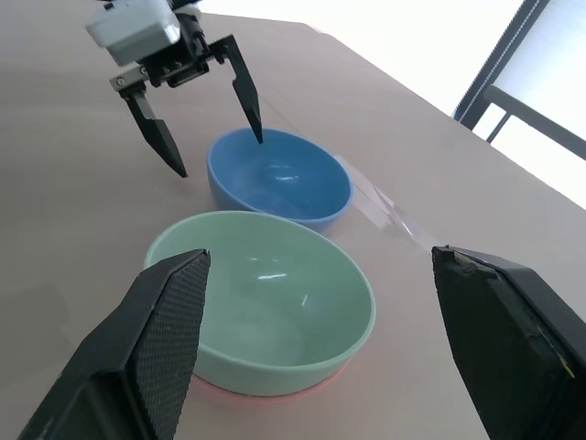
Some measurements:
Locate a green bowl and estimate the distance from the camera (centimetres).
(266, 292), 27.4 cm

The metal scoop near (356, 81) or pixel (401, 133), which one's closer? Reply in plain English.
I don't see the metal scoop anywhere in the frame.

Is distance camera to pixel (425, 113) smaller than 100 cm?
yes

